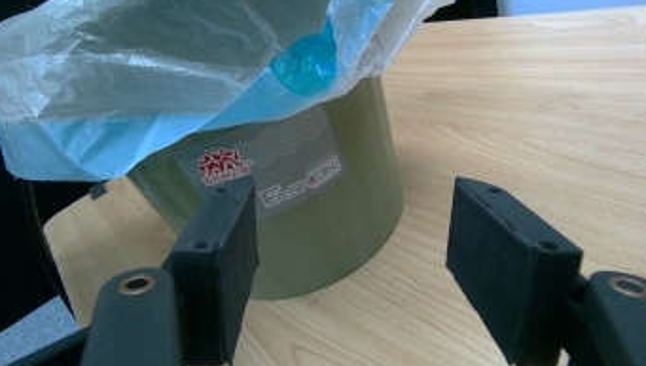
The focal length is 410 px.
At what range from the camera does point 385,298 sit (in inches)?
9.57

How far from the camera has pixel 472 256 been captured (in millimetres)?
92

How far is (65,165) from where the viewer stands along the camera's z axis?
0.159 metres

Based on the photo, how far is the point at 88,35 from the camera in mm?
146

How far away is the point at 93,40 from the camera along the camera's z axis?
147 millimetres

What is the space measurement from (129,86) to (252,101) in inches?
1.81

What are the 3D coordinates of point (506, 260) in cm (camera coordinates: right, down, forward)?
(3.5, 1.5, 7.8)

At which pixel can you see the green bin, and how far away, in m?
(313, 215), 0.232 m

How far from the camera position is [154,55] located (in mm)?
153

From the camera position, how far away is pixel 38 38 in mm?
150

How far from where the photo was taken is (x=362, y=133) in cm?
23.5

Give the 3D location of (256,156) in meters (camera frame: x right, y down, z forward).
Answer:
(-0.032, -0.013, 0.202)

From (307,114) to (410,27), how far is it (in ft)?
0.208

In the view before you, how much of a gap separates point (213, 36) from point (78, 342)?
121mm

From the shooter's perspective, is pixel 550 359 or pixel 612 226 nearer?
pixel 550 359

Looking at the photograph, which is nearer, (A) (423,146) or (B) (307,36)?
(B) (307,36)

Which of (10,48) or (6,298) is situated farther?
(6,298)

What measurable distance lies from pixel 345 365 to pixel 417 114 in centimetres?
26.9
